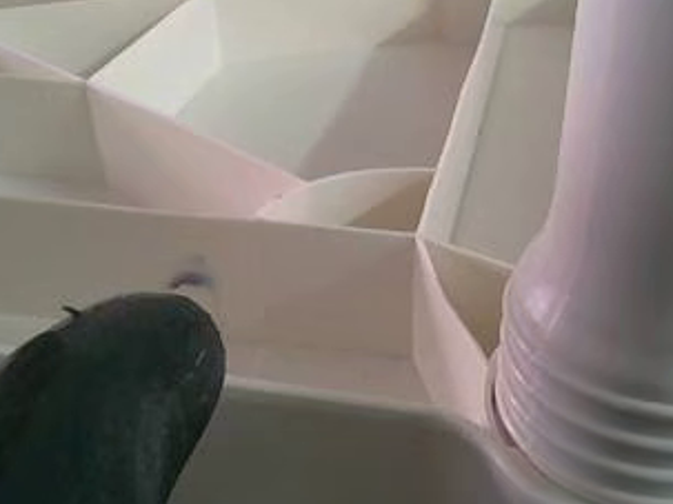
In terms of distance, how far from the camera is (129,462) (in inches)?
2.92

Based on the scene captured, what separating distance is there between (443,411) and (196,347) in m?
0.058

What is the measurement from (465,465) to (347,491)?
0.025 m

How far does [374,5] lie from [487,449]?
0.258m

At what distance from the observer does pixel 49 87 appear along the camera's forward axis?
0.261 m

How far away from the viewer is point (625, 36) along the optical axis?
10.0 centimetres

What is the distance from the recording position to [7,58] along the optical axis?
283mm

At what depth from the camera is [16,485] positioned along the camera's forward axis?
65 mm

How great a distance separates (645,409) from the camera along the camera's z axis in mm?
112

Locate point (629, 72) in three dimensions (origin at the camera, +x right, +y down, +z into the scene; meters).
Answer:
(0.034, -0.021, 0.101)

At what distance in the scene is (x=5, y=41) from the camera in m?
0.306

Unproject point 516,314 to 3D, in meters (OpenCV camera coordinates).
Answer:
(0.026, 0.009, 0.128)

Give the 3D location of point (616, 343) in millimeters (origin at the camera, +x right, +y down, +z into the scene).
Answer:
(36, 12, 114)

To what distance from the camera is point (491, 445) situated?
0.442 ft

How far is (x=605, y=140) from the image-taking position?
107mm

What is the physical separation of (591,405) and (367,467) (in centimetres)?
4.7
